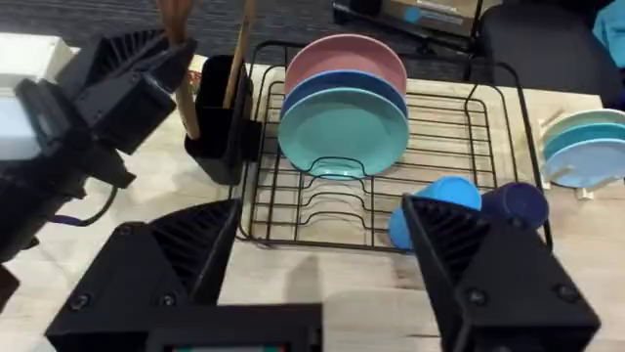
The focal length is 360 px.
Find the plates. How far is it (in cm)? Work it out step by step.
Pixel: (342, 102)
Edges: (278, 133), (408, 133)
Apparent size = 408 - 278 = 130 px
True size ≈ 17.3 cm
Distance = focal length · true size / apparent size = 360 · 17.3 / 130 = 47.9 cm
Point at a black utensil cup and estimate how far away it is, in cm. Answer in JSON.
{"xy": [220, 132], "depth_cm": 50.5}
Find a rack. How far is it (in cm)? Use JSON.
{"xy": [488, 128], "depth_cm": 59.2}
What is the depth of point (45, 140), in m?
0.234
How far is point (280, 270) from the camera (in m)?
0.495
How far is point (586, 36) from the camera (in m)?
1.249
